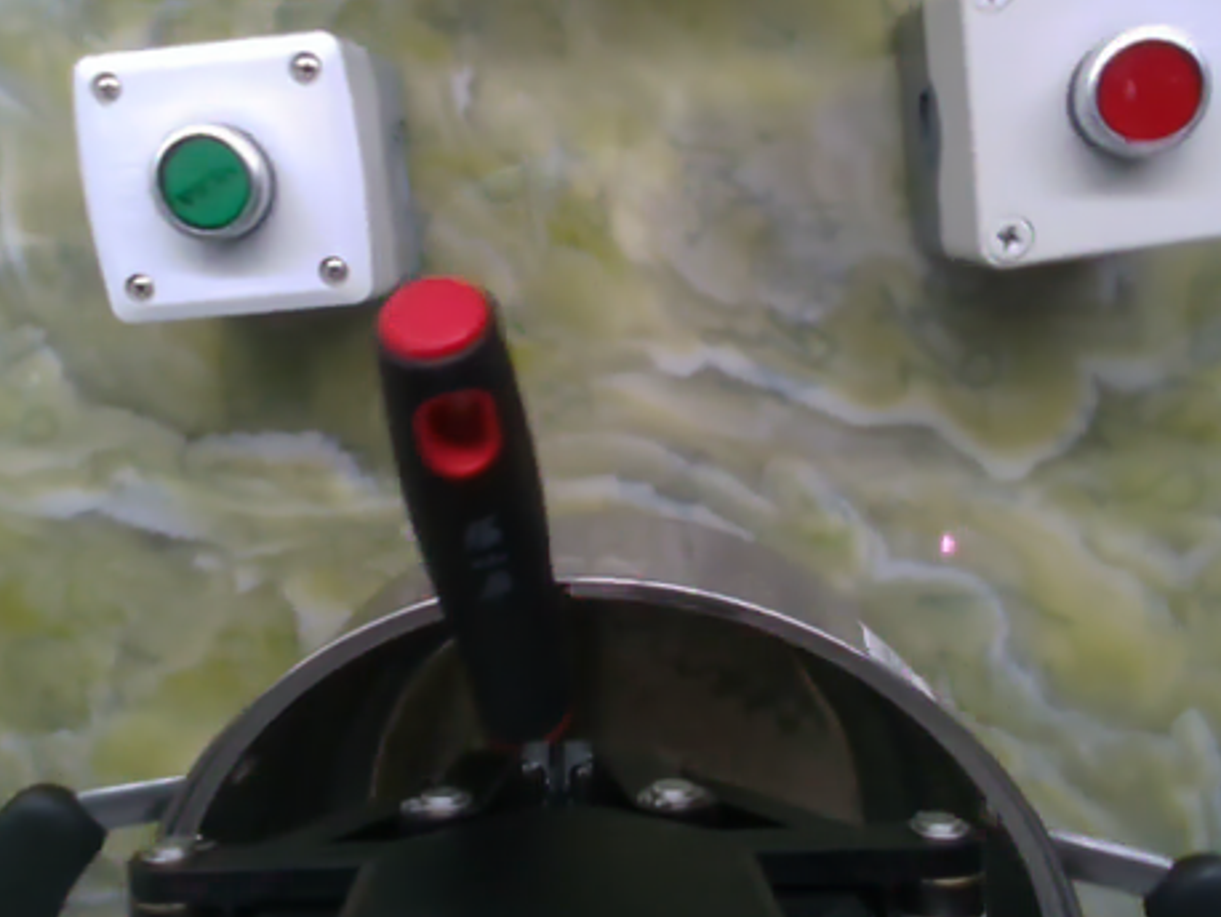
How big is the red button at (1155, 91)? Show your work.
Actual span ≈ 2.4 cm
Opposite edges: (1097, 91), (1203, 91)
Span in pixels = 1203 - 1097 = 106 px
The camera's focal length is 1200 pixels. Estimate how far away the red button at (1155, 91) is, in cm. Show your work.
Depth = focal length · actual span / span in pixels = 1200 · 2.4 / 106 = 27.2 cm
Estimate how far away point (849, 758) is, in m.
0.39
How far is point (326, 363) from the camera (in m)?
0.40
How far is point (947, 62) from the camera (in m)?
0.31
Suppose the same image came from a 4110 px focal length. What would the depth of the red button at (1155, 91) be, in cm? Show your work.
Depth = focal length · actual span / span in pixels = 4110 · 2.4 / 106 = 93.1 cm
